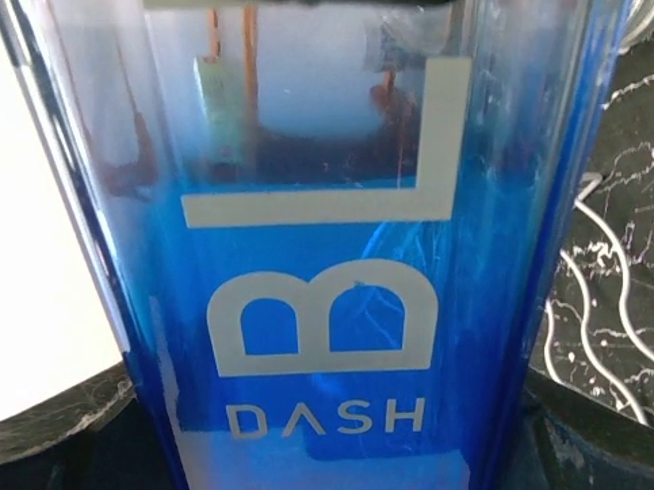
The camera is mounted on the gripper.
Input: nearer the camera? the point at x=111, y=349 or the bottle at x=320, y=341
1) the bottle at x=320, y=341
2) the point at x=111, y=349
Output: 1)
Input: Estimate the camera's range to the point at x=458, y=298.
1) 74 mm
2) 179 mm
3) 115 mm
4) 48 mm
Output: 1)
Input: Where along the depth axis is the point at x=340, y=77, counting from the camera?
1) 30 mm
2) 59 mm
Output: 2)
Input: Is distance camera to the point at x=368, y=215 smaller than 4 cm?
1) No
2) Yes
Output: 1)
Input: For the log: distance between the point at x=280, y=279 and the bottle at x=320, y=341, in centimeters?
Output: 1.1 cm
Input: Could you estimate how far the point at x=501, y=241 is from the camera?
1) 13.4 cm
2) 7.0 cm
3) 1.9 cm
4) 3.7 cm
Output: 2)
